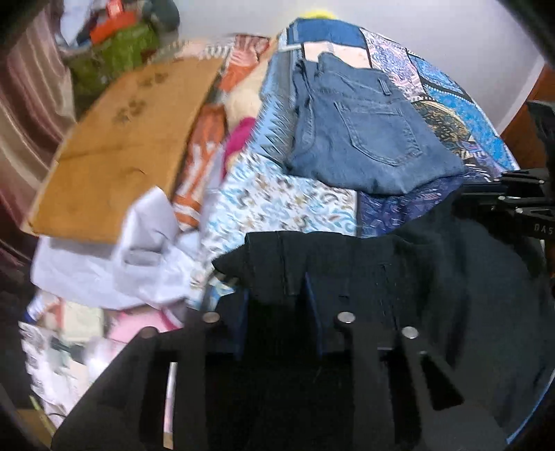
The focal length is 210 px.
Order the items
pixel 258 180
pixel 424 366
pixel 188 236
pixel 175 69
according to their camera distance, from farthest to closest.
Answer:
pixel 175 69, pixel 188 236, pixel 258 180, pixel 424 366

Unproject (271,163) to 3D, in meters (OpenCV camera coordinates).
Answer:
(-0.007, -0.054, 0.186)

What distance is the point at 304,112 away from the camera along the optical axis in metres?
0.275

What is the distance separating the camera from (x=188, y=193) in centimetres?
28.8

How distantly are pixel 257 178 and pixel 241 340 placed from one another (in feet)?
0.413

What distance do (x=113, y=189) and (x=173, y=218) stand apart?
0.114 m

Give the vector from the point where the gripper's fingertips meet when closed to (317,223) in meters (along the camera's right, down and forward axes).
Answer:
(0.033, -0.035, 0.047)

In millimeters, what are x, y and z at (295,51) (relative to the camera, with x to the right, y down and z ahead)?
(38, -395, 370)

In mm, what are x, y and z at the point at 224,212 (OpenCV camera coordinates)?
(-39, -8, 151)

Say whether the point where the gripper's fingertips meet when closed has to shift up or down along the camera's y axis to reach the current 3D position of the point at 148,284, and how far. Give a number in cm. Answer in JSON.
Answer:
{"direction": "down", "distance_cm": 3.1}

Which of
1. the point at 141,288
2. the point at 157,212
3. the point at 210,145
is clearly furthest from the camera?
the point at 210,145

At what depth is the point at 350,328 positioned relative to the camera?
0.065 m

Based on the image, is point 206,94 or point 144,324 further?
point 206,94

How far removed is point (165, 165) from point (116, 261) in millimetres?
148

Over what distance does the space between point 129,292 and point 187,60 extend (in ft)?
1.864

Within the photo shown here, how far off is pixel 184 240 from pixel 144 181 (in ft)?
0.325

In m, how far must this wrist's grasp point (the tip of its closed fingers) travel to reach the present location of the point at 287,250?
0.023

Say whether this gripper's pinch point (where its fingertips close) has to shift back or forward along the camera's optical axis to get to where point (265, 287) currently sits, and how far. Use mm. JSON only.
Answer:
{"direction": "back", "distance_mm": 25}

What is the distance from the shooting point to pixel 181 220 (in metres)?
0.270

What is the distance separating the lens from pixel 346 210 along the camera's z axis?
0.189 m

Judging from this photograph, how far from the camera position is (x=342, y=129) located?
0.850ft

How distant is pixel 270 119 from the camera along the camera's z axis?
0.239 metres

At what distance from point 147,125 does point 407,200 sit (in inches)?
15.66

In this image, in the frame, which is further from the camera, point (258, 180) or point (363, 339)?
point (258, 180)

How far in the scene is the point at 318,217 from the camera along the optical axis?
179mm

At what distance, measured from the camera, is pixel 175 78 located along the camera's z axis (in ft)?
1.175

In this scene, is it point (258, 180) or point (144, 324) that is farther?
point (144, 324)
